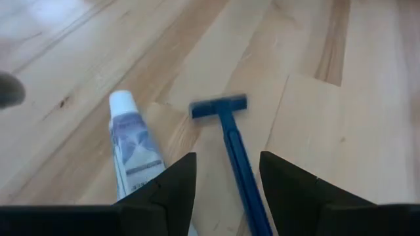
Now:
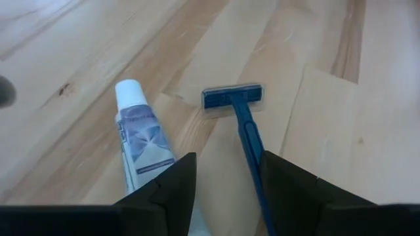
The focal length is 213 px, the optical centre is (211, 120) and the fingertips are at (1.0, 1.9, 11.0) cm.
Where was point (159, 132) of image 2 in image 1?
[147, 136]
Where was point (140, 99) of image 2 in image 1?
[131, 108]
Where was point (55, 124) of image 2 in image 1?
[56, 134]
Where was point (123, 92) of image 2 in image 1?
[115, 102]
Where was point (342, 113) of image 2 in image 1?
[325, 115]
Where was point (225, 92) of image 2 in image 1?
[211, 102]
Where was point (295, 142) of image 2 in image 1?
[278, 145]
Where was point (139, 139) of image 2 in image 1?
[128, 143]
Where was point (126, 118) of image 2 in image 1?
[118, 124]
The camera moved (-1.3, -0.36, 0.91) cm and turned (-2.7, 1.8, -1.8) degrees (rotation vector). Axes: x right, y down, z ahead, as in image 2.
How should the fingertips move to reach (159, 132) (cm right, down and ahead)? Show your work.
Match in image 1: (147, 136)
Lens distortion: small
Corrected for the turn = (147, 136) rotated by (2.7, -1.8, 1.8) degrees = (139, 124)
Disparity in x = 139 - 159 = -20 px
Pixels from centre = 139 - 211 = -72 px
Depth = (focal length * move right - pixels from centre * move ahead) / disparity = (213 * (-1.3) - (-72) * 0.91) / (-20) = (-276.9 - (-65.52)) / (-20) = -211.38 / (-20) = 10.6 cm
Right of the camera = (x - centre x) * depth / focal length = (159 - 211) * 10.6 / 213 = -2.6 cm
Down from the camera = (y - centre y) * depth / focal length = (132 - 120) * 10.6 / 213 = 0.6 cm
From the fingertips = (right, down, depth) - fingertips = (-2.6, 0.6, 10.6) - (1.0, 1.9, 11.0) = (-3.6, -1.3, -0.4) cm
Between the fingers? maybe
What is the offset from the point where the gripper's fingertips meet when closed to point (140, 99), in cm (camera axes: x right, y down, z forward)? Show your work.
Match in image 1: (131, 108)
Lens distortion: small
Corrected for the turn = (131, 108) rotated by (2.7, -1.8, 1.8) degrees = (124, 95)
Disparity in x = 124 - 140 = -16 px
Pixels from centre = 124 - 211 = -87 px
Depth = (focal length * move right - pixels from centre * move ahead) / disparity = (213 * (-1.3) - (-87) * 0.91) / (-16) = (-276.9 - (-79.17)) / (-16) = -197.73 / (-16) = 12.4 cm
Right of the camera = (x - centre x) * depth / focal length = (140 - 211) * 12.4 / 213 = -4.1 cm
Down from the camera = (y - centre y) * depth / focal length = (99 - 120) * 12.4 / 213 = -1.2 cm
From the fingertips = (right, down, depth) - fingertips = (-4.1, -1.2, 12.4) - (1.0, 1.9, 11.0) = (-5.1, -3.1, 1.4) cm
Between the fingers? no
